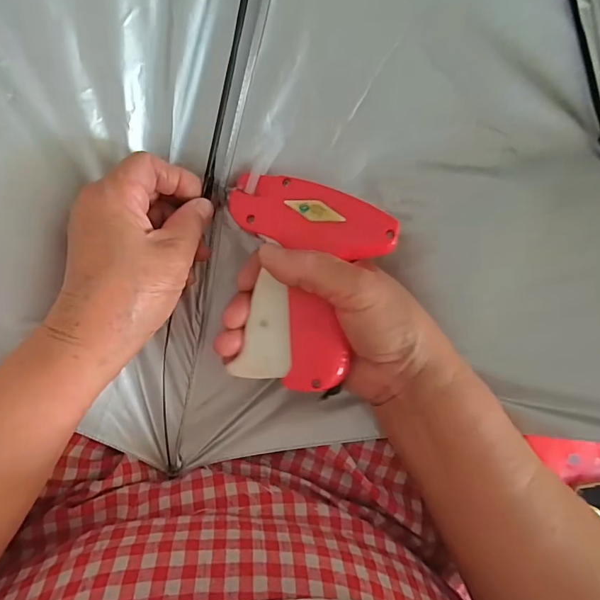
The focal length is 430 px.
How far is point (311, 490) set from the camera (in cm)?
27.3

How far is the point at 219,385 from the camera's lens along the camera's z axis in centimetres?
29.6

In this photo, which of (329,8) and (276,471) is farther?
(276,471)

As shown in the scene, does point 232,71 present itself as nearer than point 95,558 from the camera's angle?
No

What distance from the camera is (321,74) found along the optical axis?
260 mm

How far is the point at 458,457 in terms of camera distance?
0.238m

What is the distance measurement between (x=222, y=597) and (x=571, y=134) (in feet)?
1.067

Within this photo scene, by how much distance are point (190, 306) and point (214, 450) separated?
0.328 feet

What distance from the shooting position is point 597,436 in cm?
26.3

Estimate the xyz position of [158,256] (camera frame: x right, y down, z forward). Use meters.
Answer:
(-0.074, -0.022, 0.218)

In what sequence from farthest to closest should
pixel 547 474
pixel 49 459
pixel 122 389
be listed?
pixel 122 389, pixel 547 474, pixel 49 459

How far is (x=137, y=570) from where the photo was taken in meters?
0.196

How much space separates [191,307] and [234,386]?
6.4cm

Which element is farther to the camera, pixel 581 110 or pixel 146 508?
pixel 581 110

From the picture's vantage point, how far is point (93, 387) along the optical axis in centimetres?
20.1

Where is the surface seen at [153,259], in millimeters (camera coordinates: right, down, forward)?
(-76, -21, 215)

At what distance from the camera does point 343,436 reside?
0.284m

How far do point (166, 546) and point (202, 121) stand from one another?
0.810 ft

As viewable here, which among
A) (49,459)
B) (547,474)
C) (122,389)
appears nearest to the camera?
(49,459)

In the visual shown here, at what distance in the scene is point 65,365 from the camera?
0.635 ft

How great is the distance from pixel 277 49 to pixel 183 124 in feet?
0.232

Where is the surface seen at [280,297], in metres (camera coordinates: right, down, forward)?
(-0.012, -0.001, 0.255)

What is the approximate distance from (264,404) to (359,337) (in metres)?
0.097
